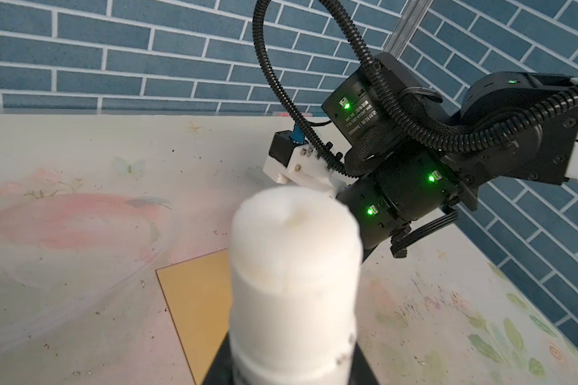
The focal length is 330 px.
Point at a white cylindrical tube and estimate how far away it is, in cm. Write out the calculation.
Location: (270, 316)
Edges: (232, 301), (354, 303)
Apparent size = √((354 - 232)² + (303 - 301)²) = 122 px
True size ≈ 2.1 cm
Distance from the camera = focal length × true size / apparent size = 330 × 2.1 / 122 = 5.7 cm
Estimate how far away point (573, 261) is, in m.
0.601
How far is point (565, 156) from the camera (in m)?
0.210
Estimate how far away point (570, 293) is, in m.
0.608
